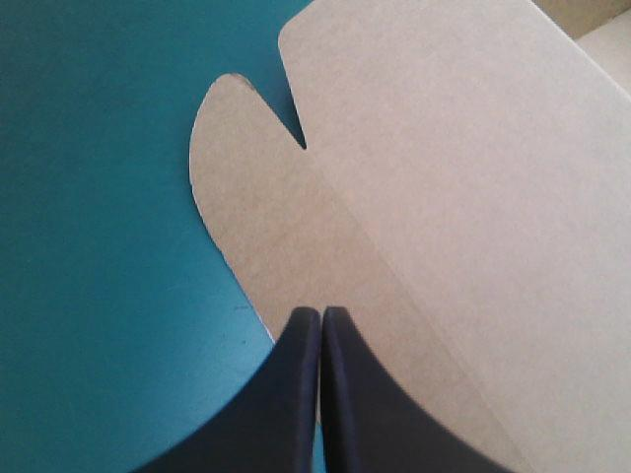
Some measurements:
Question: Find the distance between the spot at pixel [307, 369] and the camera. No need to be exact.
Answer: 9cm

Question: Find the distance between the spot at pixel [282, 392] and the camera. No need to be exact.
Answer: 8cm

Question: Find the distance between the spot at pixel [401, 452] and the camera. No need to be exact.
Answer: 6cm

